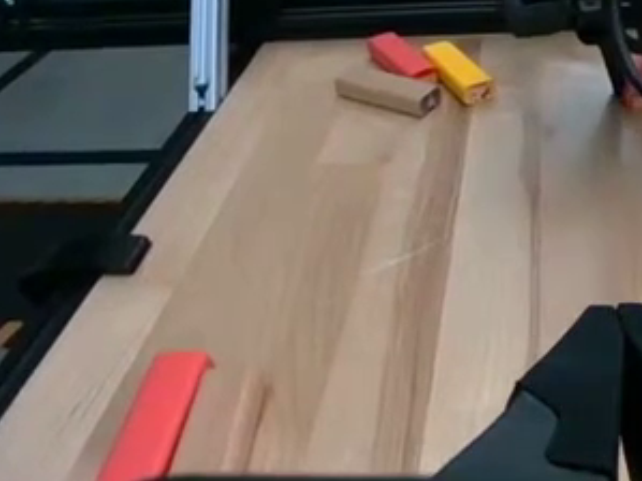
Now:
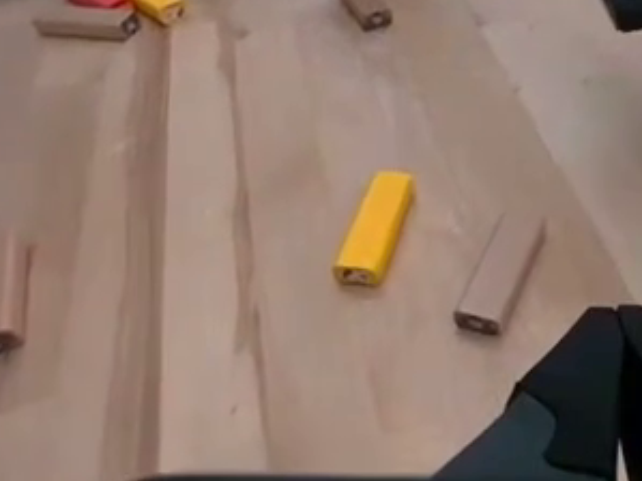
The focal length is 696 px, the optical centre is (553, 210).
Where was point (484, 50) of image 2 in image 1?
out of view
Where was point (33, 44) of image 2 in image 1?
[329, 106]
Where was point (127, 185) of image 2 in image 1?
[392, 321]
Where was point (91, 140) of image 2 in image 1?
[363, 243]
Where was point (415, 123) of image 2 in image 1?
out of view
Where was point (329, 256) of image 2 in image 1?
out of view
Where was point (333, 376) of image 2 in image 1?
out of view
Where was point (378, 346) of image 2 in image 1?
out of view
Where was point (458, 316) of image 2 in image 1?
out of view
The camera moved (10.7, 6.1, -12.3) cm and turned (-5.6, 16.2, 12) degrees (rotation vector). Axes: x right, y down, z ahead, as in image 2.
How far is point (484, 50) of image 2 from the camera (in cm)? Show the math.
In image 1: out of view, so can't triangulate
Depth ≈ 53.0 cm
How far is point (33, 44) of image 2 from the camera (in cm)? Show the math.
In image 1: (329, 106)
Lens distortion: too large to triangulate
Depth ≈ 53.7 cm
